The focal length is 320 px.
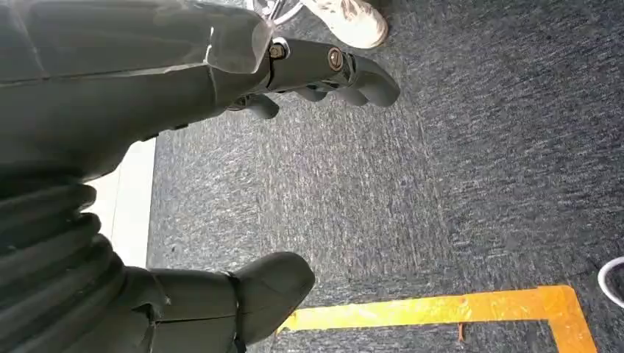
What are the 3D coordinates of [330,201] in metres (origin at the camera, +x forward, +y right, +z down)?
(0.730, 0.031, 0.055)

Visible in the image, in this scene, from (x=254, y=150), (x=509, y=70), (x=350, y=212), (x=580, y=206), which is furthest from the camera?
(x=254, y=150)

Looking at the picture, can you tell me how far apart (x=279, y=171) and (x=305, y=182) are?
0.304ft

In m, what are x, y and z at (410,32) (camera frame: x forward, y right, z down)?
(0.697, 0.206, -0.324)

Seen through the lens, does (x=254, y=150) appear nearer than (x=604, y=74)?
No

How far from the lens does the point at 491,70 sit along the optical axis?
0.579 meters

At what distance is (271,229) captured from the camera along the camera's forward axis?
2.680ft

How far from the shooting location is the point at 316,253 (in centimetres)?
72.5

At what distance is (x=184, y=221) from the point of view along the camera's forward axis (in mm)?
1041

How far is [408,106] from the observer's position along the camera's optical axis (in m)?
0.664

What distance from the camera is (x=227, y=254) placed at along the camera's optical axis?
89.6 cm

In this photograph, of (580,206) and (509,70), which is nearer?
(580,206)

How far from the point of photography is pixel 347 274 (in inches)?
26.40

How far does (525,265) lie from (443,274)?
12.8 cm

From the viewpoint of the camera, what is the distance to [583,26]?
1.678 feet

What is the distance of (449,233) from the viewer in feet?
1.860

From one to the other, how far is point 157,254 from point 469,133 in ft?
3.462

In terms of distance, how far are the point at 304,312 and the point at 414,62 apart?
0.604 meters

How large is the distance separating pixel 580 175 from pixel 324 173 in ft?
1.566

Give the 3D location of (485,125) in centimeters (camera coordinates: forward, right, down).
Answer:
(56.7, 30.3, -9.6)

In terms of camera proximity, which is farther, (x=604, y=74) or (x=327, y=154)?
(x=327, y=154)

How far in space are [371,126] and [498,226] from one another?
0.325 meters

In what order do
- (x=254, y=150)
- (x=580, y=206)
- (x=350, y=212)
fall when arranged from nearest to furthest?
(x=580, y=206) → (x=350, y=212) → (x=254, y=150)
